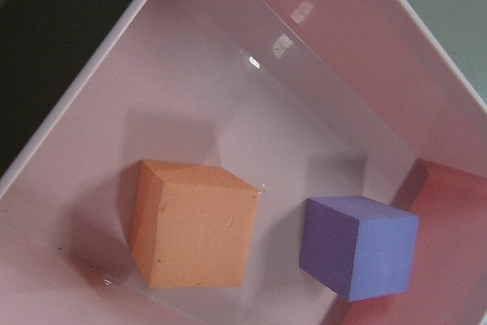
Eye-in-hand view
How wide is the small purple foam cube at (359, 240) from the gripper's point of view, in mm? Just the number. 84
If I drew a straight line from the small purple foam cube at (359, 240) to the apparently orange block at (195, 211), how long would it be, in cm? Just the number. 12.5
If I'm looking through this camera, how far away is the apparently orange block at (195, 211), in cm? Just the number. 23.9
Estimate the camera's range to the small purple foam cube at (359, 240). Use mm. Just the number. 292
